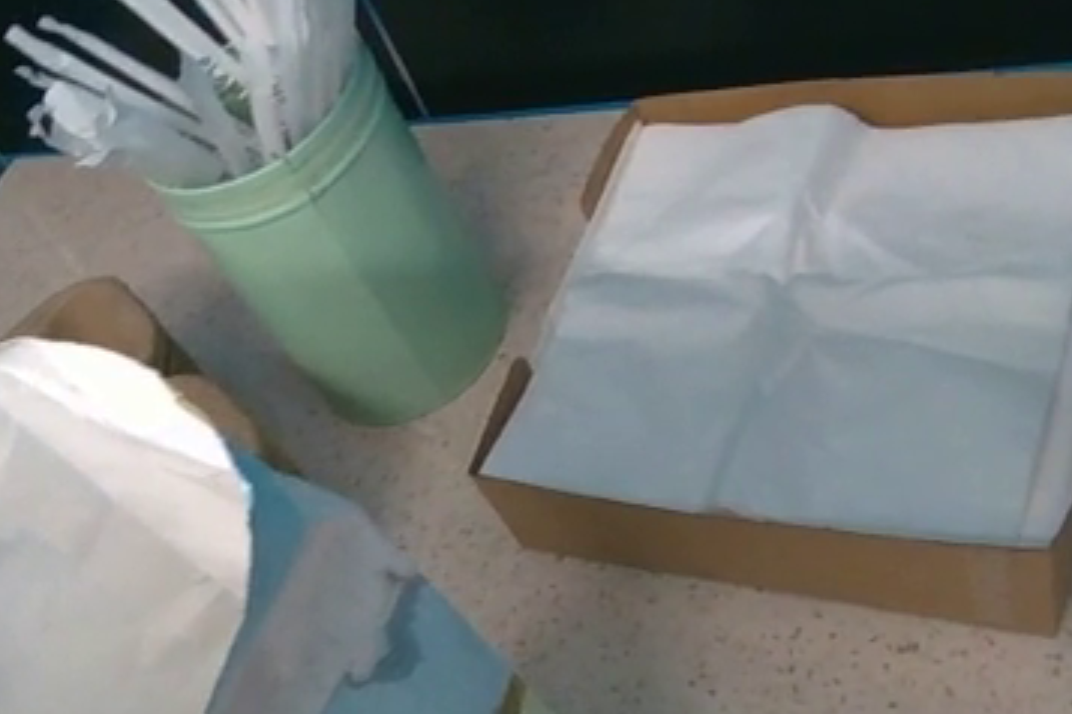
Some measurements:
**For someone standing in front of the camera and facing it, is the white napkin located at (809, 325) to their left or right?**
Left

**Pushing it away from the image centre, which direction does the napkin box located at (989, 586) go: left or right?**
Right

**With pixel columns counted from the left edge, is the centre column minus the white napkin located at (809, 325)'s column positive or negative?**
Negative

